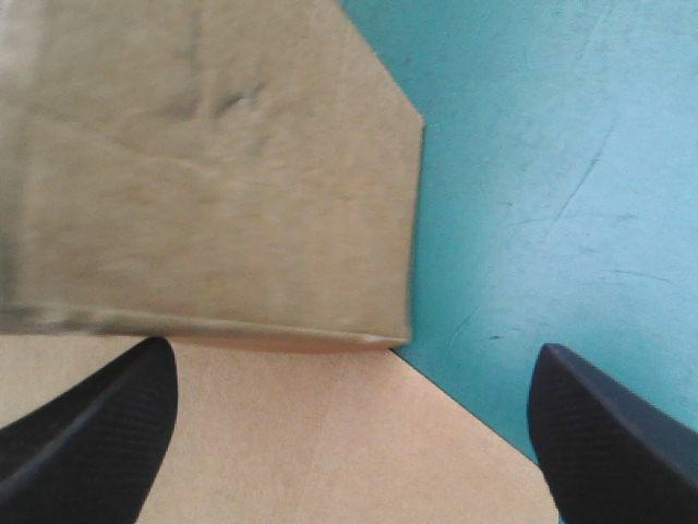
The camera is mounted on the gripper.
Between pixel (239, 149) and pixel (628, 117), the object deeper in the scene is pixel (628, 117).
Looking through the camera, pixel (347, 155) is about 17.8 cm away.
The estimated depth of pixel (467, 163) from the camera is 23.5 cm.
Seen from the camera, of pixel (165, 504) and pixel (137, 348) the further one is pixel (165, 504).
